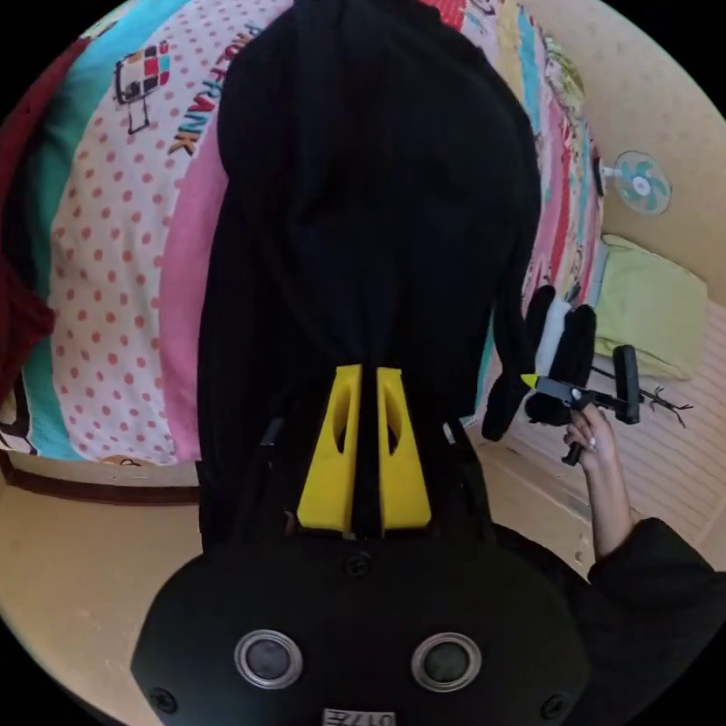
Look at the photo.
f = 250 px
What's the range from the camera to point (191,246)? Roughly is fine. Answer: roughly 14cm
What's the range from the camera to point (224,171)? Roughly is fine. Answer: roughly 13cm
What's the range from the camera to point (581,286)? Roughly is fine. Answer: roughly 82cm
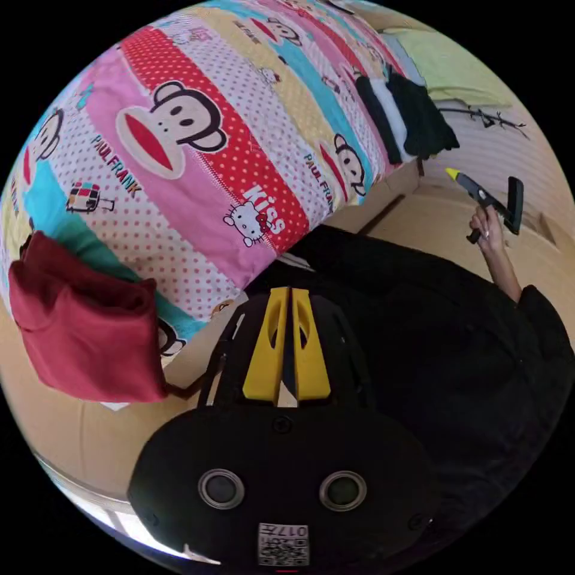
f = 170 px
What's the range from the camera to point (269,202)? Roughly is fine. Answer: roughly 29cm
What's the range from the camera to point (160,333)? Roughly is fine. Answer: roughly 27cm
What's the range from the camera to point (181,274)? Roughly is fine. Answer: roughly 26cm
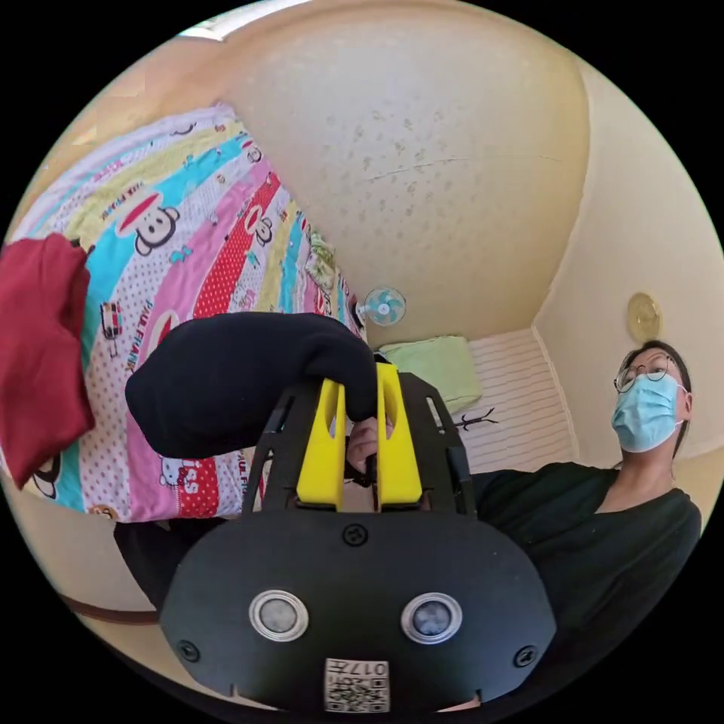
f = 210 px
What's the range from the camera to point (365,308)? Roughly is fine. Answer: roughly 181cm
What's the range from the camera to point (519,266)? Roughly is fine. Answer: roughly 167cm
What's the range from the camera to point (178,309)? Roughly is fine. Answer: roughly 39cm
